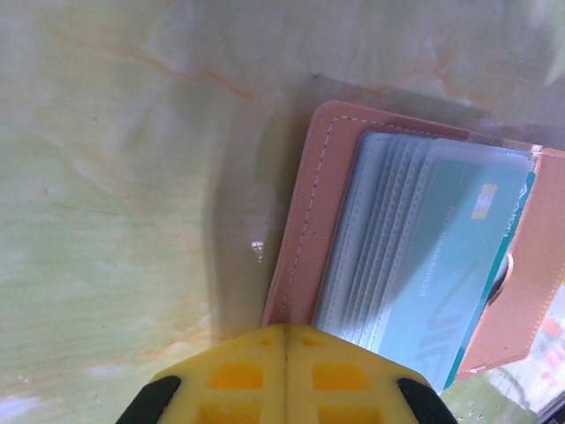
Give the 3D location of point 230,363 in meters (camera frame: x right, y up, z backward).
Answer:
(-0.011, -0.031, -0.070)

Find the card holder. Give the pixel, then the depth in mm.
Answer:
(305,222), 82 mm

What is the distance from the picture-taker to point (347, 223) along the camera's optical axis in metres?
0.084

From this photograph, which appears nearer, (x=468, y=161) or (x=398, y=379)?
(x=398, y=379)

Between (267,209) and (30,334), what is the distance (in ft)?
0.167

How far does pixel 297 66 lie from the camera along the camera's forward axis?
0.072m

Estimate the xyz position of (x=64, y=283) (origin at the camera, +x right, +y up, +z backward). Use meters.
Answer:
(-0.039, -0.013, -0.062)

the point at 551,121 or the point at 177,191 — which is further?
the point at 551,121

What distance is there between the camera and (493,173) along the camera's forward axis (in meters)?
0.090

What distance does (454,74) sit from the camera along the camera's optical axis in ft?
0.326

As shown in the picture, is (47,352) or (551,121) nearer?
(47,352)

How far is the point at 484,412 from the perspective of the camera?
234 millimetres

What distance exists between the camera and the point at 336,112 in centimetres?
7.6

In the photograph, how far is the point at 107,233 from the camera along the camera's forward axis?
0.206 feet

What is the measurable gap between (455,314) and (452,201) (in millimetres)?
42

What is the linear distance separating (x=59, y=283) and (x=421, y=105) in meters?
0.096

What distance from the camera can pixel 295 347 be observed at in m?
0.075

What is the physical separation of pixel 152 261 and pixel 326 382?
0.142 feet

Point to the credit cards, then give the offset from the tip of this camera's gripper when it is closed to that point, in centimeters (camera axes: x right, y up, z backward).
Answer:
(459,275), offset (5.0, 1.1, -0.5)
